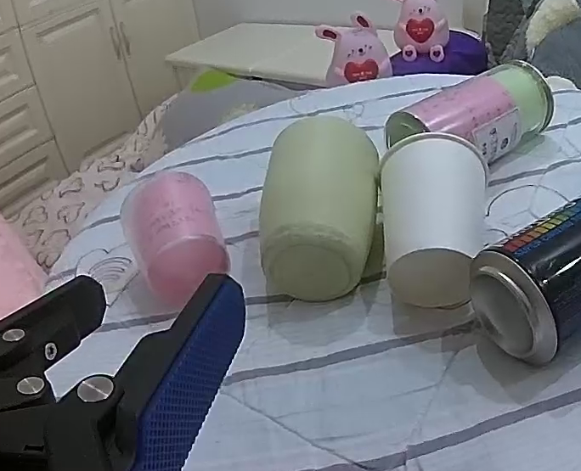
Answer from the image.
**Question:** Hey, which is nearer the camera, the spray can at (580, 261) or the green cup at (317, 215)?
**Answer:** The spray can.

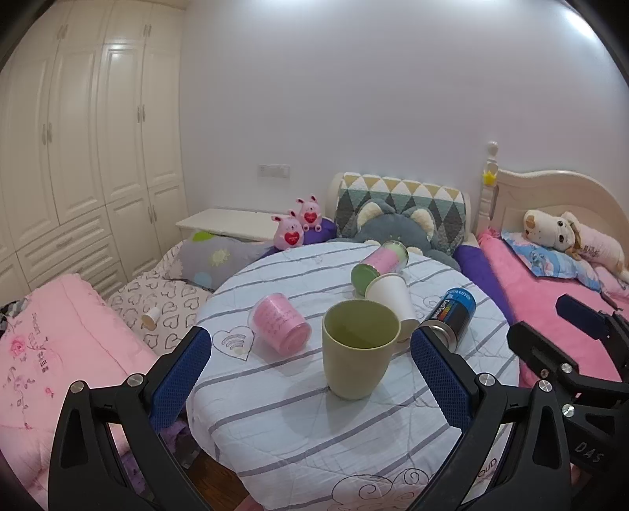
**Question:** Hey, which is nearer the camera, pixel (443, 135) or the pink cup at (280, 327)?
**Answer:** The pink cup at (280, 327).

